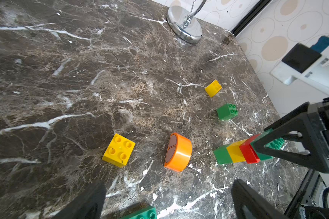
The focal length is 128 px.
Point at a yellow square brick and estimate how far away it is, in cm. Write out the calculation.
Location: (118, 149)
Endpoints: (108, 145), (129, 156)
Size in pixels = sqrt((129 - 108)^2 + (156 - 145)^2) = 24 px
Actual size: about 3.2 cm
Depth = focal length * actual size / size in pixels = 128 * 3.2 / 24 = 17.1 cm
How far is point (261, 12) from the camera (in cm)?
65.5
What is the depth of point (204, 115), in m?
0.34
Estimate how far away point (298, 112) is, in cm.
21.0
